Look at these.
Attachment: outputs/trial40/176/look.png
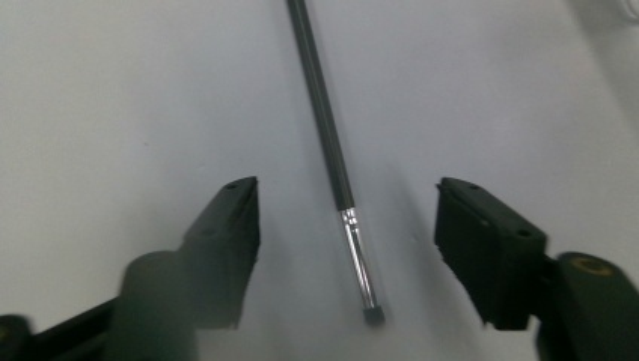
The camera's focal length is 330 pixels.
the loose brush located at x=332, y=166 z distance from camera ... 13.2 centimetres
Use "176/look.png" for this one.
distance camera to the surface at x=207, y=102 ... 13.8 centimetres
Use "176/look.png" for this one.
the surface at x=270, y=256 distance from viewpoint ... 13.8 centimetres
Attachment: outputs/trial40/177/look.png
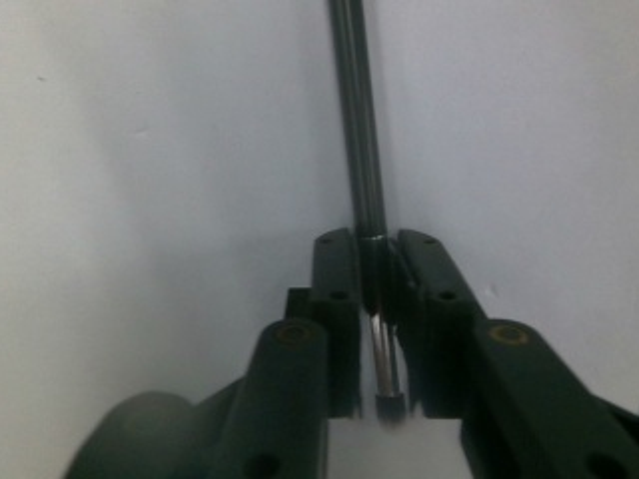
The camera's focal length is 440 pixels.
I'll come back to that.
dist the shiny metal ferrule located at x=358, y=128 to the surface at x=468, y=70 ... 2.8 centimetres
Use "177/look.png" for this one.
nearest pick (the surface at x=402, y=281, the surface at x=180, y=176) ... the surface at x=402, y=281
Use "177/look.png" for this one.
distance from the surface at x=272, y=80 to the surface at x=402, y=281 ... 5.5 centimetres
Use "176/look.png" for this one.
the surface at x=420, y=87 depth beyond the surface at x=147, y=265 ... 7.0 centimetres
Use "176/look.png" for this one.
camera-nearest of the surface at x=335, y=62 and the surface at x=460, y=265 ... the surface at x=460, y=265
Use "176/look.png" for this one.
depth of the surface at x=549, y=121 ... 12.9 centimetres
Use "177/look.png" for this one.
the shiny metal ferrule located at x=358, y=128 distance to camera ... 9.7 centimetres
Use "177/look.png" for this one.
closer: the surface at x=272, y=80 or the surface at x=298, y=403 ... the surface at x=298, y=403
